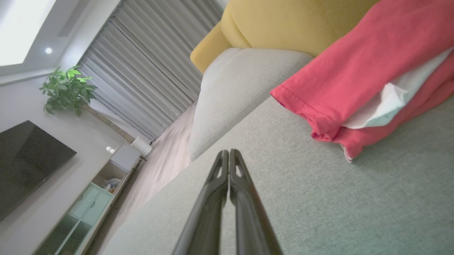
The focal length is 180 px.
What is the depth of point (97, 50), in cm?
310.2
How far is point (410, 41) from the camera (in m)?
0.139
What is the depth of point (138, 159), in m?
2.869
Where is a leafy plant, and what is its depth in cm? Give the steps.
Position in the image: (67, 88)
Endpoints: (49, 113), (80, 76)
Size in pixels = √((80 - 49)² + (113 - 76)²) = 48 px
Real size ≈ 72.5 cm
Depth = focal length × real size / size in pixels = 180 × 72.5 / 48 = 271.9 cm
